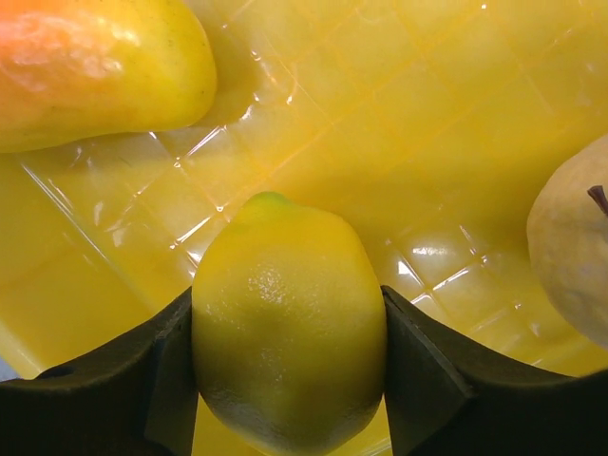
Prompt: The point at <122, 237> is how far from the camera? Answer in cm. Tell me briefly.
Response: Looking through the camera, the point at <122, 237> is about 18.5 cm away.

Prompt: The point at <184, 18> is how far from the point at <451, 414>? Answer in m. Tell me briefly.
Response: The point at <451, 414> and the point at <184, 18> sit about 0.128 m from each other.

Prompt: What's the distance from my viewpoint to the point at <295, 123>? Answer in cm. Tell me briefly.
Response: From where the picture was taken, the point at <295, 123> is about 16.5 cm away.

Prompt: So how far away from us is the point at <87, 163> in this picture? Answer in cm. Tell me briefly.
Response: In this image, the depth of the point at <87, 163> is roughly 17.7 cm.

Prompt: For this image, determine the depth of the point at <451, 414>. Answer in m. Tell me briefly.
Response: In this image, the depth of the point at <451, 414> is roughly 0.079 m.

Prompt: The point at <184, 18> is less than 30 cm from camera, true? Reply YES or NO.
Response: YES.

